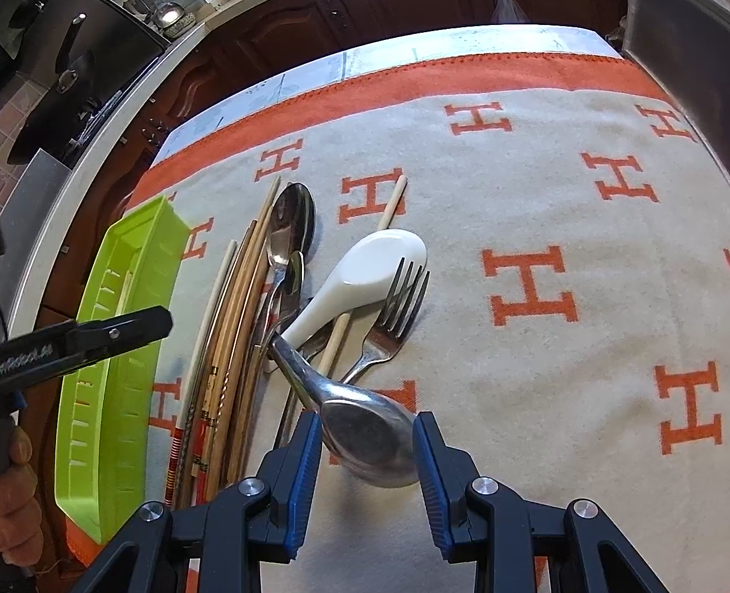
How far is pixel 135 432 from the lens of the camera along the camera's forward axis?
205 millimetres

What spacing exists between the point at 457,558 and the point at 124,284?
38.1 cm

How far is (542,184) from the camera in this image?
0.615 feet

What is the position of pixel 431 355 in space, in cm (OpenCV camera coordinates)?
(3.4, 2.9, 16.8)

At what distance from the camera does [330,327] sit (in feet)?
0.629

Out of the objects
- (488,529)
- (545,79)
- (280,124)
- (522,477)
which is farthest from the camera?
(280,124)

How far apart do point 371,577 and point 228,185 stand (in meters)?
0.333

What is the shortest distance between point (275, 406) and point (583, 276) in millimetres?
188

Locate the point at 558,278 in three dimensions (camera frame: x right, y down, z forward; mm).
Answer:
(102, -12, 161)

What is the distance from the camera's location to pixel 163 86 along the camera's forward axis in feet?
1.797

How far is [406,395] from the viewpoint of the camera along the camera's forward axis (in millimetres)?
164

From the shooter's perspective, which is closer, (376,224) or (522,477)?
(522,477)

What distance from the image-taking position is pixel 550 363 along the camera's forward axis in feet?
0.477

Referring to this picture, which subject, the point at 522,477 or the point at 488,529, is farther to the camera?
the point at 522,477

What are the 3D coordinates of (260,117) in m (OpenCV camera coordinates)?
(-0.119, -0.209, 0.344)

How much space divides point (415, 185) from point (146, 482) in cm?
30.0

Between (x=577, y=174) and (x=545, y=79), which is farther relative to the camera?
(x=545, y=79)

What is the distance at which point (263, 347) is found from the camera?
191 mm

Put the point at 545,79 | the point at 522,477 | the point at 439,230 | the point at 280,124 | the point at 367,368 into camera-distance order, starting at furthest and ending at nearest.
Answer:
the point at 280,124 → the point at 545,79 → the point at 439,230 → the point at 367,368 → the point at 522,477

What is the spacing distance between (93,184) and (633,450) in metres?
0.710

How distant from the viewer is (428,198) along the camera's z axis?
21.0 cm

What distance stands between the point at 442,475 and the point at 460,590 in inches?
3.89

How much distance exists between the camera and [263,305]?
21.4 cm
